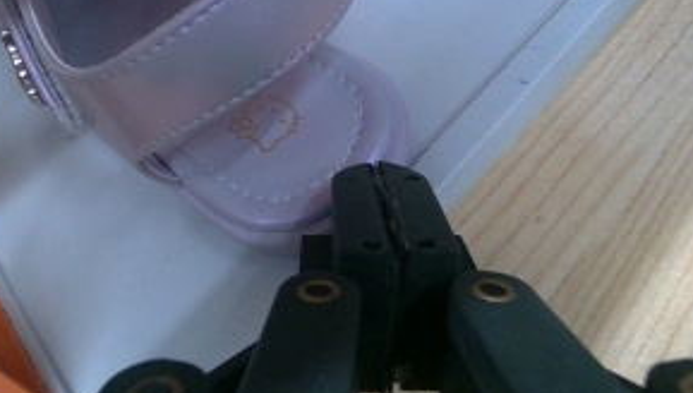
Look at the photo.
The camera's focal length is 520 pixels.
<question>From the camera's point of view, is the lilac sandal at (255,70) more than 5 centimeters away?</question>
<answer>yes</answer>
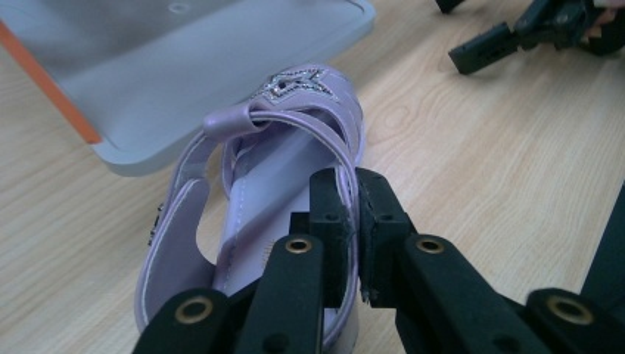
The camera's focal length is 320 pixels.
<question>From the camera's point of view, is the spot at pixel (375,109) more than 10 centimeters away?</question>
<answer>yes</answer>
